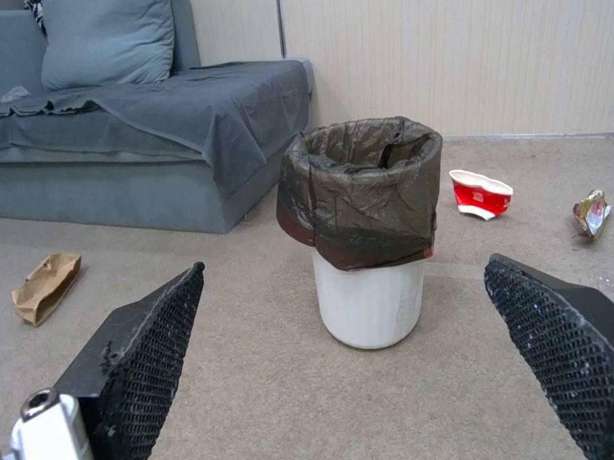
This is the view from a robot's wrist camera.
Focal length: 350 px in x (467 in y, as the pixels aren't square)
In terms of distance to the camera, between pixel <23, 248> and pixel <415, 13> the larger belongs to pixel <415, 13>.
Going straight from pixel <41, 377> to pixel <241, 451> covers 0.46 m.
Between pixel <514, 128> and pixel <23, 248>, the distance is 1.85 m.
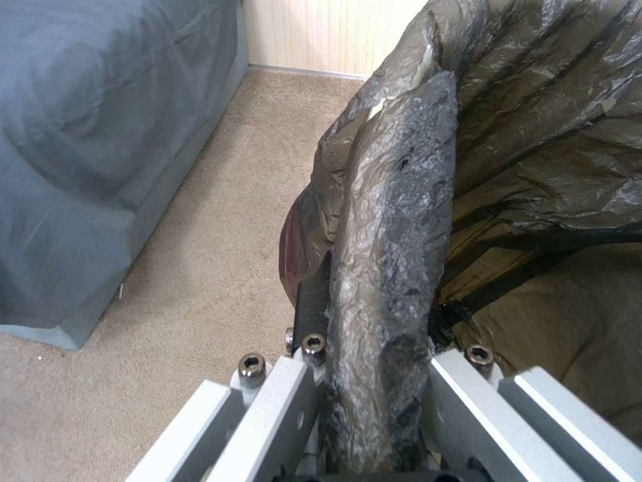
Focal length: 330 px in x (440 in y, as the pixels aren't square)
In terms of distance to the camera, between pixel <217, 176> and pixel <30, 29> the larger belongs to pixel <217, 176>.
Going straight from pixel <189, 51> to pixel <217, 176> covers 0.22 m.
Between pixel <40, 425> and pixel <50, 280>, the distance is 0.21 m.
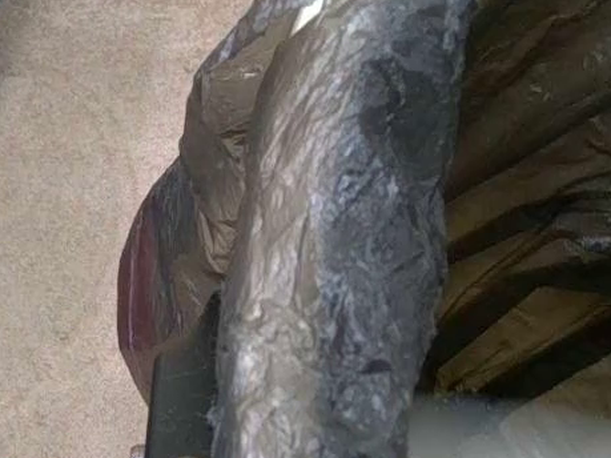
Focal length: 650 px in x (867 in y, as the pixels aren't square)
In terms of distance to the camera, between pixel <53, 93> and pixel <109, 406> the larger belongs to pixel <53, 93>.
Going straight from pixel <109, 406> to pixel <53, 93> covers 0.40 m.
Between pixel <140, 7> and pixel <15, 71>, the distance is 0.21 m.
